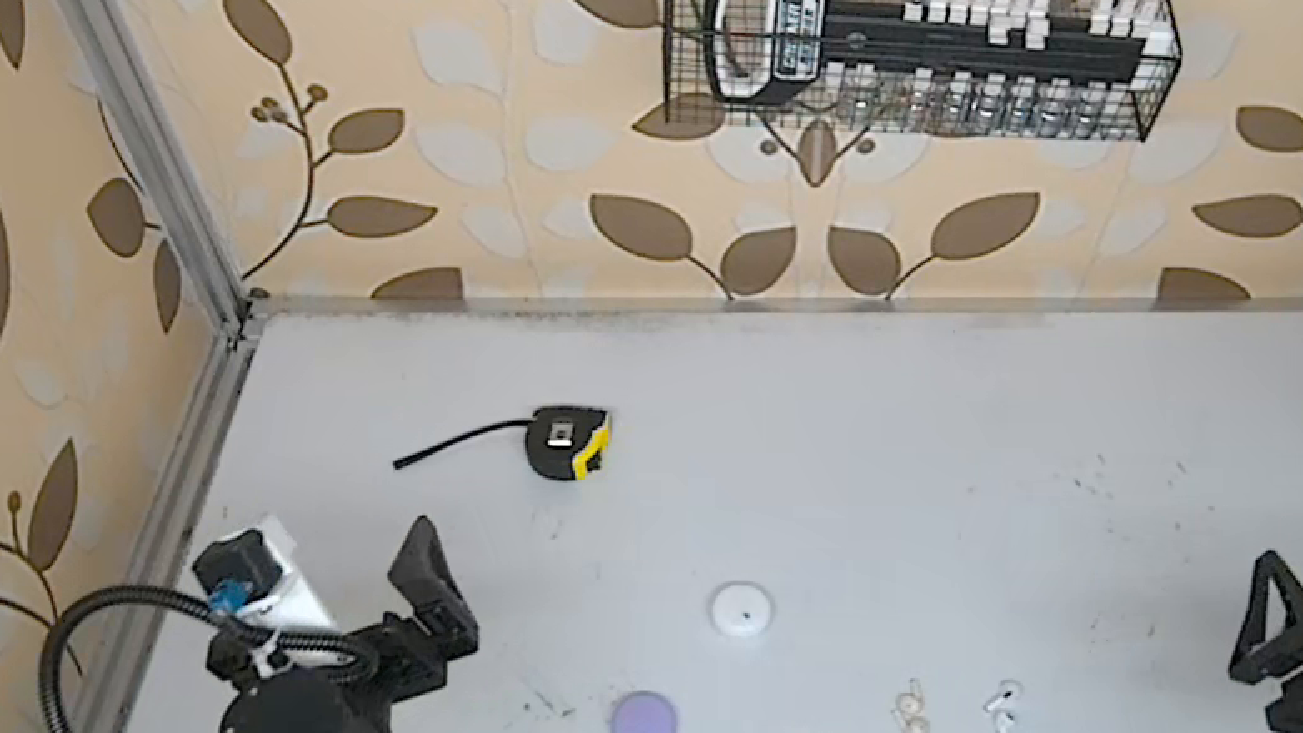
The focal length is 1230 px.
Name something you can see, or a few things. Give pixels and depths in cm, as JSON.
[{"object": "black yellow tape measure", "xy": [559, 442], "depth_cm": 107.7}, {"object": "purple round earbud case", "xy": [642, 723], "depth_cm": 94.0}]
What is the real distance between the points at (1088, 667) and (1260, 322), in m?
0.464
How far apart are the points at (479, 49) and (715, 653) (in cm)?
54.4
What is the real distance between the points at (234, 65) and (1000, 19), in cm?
64.9
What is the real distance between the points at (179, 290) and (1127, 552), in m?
0.927
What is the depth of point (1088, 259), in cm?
121.8
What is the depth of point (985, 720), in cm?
94.2
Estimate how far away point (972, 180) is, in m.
1.142
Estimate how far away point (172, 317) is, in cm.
118.4
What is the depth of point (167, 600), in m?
0.610
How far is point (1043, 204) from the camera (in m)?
1.172
